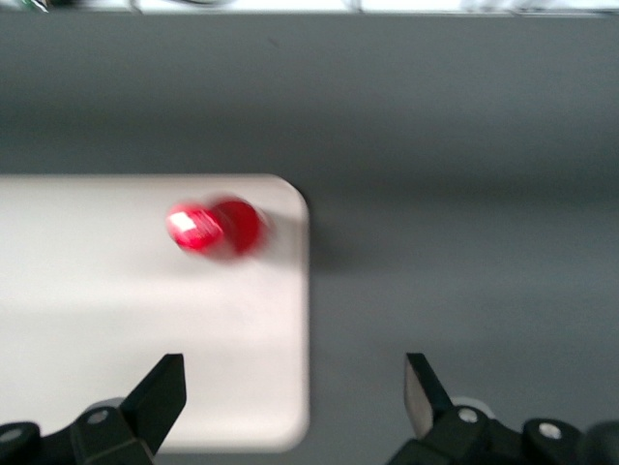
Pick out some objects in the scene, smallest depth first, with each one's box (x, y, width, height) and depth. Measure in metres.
red push pin: [166, 199, 100, 58], 0.265 m
white plastic tray: [0, 175, 309, 276], 0.377 m

